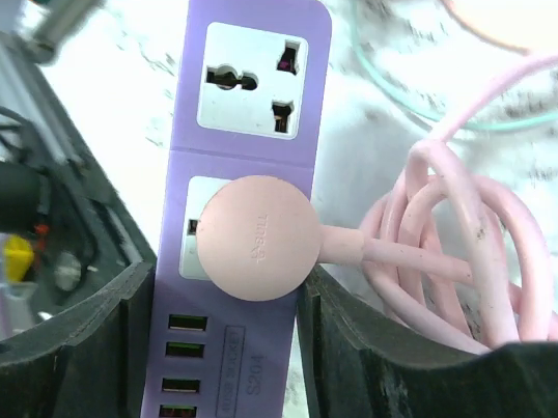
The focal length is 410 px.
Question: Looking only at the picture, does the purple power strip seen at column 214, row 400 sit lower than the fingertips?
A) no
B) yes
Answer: B) yes

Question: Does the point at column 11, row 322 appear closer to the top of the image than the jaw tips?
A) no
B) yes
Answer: A) no

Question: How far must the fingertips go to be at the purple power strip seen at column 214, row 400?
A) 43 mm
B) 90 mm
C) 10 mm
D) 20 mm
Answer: A) 43 mm

